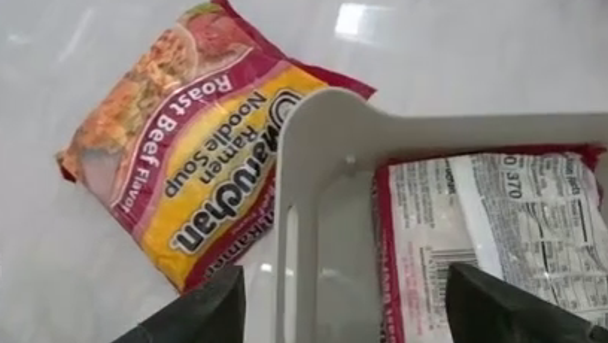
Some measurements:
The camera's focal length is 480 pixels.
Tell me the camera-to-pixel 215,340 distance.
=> Roughly 7.9 cm.
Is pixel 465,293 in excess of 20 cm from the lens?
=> no
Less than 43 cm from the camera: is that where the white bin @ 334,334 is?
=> yes
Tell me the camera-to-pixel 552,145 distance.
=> The camera is 22.0 cm from pixel 552,145.
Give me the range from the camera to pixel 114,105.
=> Depth: 24.9 cm.
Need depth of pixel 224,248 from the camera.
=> Approximately 24.2 cm.
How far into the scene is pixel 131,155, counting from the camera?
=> Roughly 24.1 cm.
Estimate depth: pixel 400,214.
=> Close to 21.7 cm.
